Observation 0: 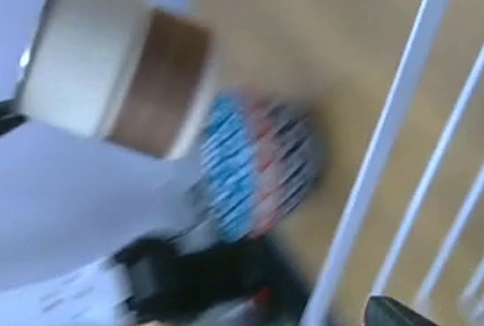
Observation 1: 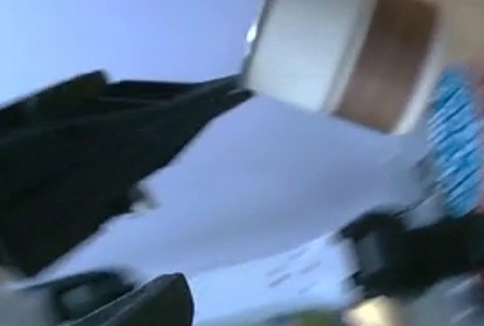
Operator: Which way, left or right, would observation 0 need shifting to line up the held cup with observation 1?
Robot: right
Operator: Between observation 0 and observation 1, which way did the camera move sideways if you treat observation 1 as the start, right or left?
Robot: right
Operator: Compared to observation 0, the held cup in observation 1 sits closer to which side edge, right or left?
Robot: right
